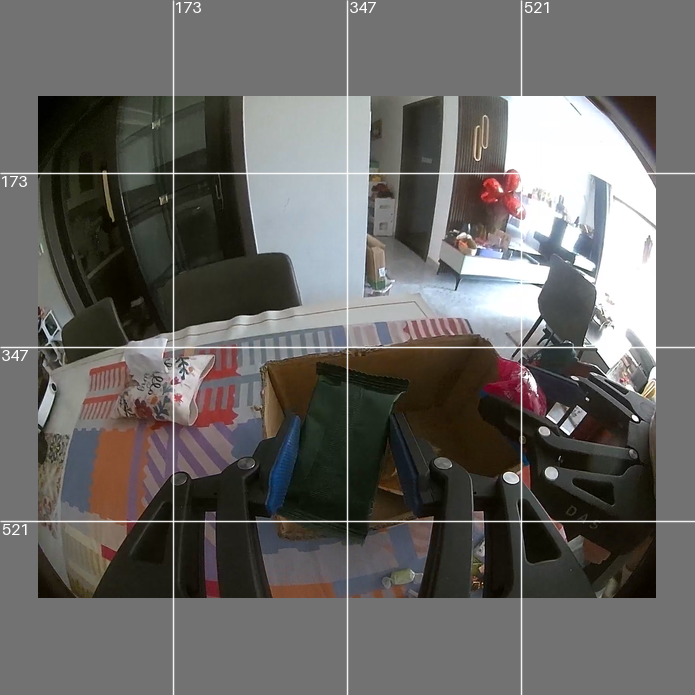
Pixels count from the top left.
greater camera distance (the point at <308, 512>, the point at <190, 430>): the point at <190, 430>
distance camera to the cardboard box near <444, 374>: 10.4 inches
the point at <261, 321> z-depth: 19.2 inches
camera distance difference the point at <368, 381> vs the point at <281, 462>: 1.9 inches
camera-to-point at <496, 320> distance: 68.4 inches
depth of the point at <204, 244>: 41.6 inches
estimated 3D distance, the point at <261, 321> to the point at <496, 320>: 77.6 inches
